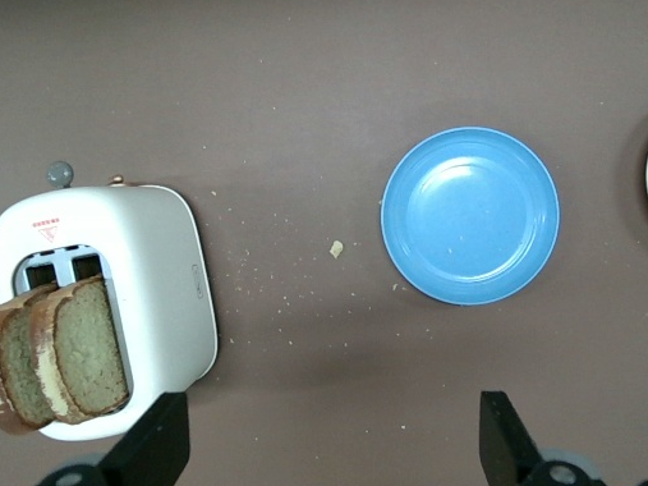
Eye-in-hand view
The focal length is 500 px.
**If someone wants to set a spoon beside the toaster on the same side as the gripper, which side, left or right, in the camera's view should they use?**
right

**If the robot turns its camera a little to the right, does the toaster move toward the middle of the view?**
no

